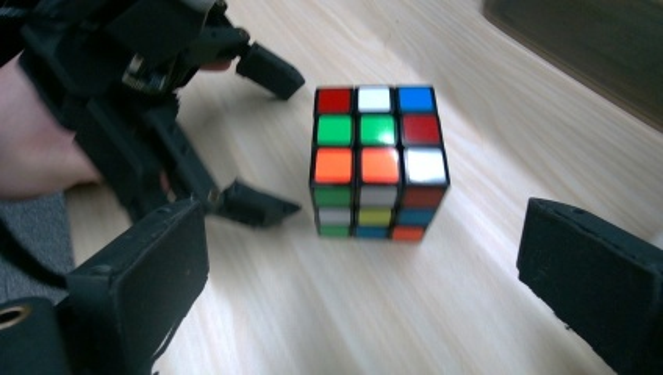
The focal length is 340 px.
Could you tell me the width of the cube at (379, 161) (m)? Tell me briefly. Around 0.055 meters across.
